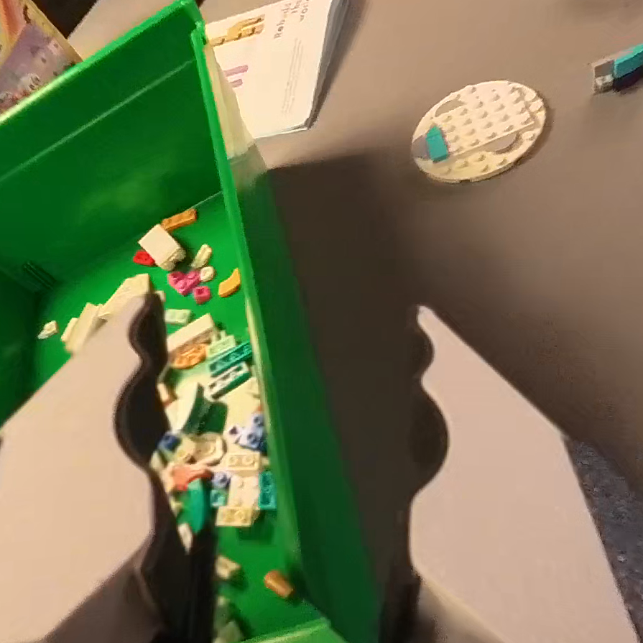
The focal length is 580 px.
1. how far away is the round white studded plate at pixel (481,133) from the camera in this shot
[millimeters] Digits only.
299
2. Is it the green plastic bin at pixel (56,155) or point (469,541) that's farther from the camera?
green plastic bin at pixel (56,155)
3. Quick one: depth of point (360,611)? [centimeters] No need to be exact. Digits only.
17
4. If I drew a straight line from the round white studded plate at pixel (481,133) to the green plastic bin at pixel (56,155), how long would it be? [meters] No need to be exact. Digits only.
0.23
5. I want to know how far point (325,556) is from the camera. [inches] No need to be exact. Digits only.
6
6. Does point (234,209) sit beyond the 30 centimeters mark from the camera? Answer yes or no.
No
